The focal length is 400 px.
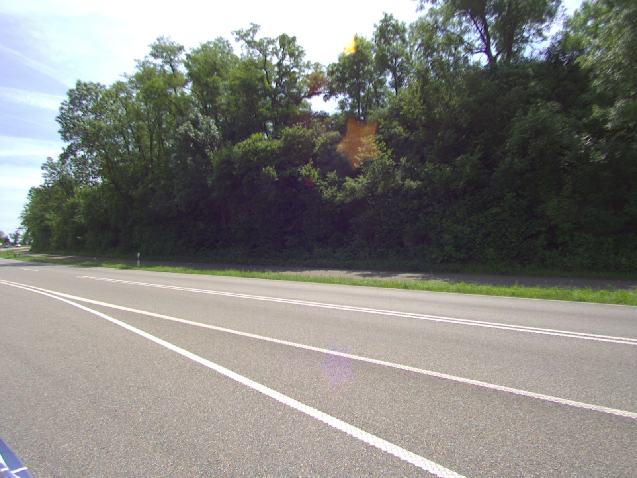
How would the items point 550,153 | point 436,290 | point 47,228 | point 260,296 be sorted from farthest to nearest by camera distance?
point 47,228
point 550,153
point 436,290
point 260,296

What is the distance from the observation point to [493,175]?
18734 mm

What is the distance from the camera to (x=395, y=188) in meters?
22.1

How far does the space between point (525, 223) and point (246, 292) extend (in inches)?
553

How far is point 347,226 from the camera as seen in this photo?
26155mm

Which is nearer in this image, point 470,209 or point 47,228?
point 470,209

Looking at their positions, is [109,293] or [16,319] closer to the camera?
[16,319]

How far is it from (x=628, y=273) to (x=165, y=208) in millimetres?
33227

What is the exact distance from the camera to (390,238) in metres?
22.4

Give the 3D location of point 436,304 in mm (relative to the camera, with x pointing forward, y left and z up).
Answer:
(9037, -2638, -1425)

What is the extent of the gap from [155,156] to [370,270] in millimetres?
36129

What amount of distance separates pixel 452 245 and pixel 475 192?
4.82 m

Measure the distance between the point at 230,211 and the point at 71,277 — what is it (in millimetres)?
13188

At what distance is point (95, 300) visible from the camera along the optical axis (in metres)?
10.5

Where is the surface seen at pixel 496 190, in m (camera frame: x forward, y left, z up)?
(19.06, -8.36, 2.23)

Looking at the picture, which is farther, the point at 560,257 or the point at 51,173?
the point at 51,173

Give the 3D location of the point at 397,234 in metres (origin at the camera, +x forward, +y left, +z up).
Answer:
(21.62, -4.27, 0.25)

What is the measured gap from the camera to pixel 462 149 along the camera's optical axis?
70.3 feet

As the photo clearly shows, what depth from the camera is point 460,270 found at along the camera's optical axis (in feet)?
61.0

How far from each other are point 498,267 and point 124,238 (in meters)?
41.3

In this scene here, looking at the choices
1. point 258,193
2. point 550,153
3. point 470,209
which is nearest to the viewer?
point 550,153

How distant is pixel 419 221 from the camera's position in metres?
21.9

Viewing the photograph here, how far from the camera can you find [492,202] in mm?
21638
